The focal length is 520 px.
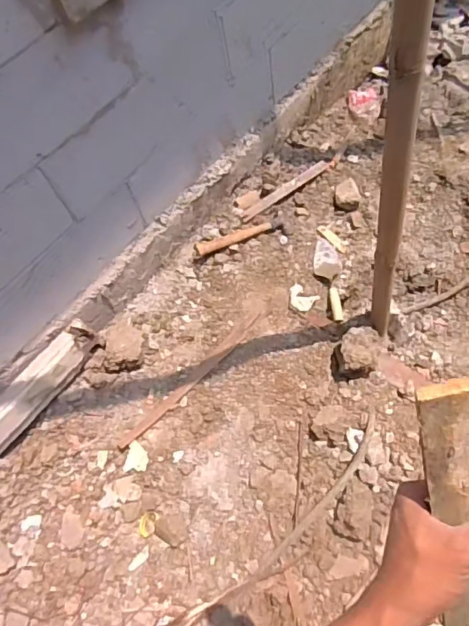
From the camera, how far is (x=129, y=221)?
1407mm

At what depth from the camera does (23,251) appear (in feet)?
3.930

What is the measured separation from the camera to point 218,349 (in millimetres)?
1515

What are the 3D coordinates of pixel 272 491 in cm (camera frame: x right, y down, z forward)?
(10.4, 46.2, 132.7)

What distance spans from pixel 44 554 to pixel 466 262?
1.452 meters

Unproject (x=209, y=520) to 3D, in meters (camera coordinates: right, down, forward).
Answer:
(-0.058, 0.534, 1.331)

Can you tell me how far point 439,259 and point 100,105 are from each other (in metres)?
1.086

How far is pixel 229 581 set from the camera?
1.266m

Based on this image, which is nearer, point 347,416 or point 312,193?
point 347,416

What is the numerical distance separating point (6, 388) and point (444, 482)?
3.987ft

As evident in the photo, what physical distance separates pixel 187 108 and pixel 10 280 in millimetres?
612

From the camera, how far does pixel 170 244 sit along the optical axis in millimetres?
1584

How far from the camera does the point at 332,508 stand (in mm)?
1297

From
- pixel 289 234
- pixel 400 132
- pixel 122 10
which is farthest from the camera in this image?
pixel 289 234

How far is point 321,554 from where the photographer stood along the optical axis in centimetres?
126.8

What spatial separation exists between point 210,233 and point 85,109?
0.608 meters

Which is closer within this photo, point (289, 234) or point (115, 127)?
point (115, 127)

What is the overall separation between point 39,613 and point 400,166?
1316mm

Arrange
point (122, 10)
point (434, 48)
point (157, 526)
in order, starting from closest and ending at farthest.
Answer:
point (122, 10) → point (157, 526) → point (434, 48)

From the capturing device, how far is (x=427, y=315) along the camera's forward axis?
63.14 inches

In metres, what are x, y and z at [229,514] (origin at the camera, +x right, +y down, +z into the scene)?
(-0.008, 0.520, 1.331)

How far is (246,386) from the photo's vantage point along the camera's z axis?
1.455 metres

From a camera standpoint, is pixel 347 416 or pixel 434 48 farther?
pixel 434 48
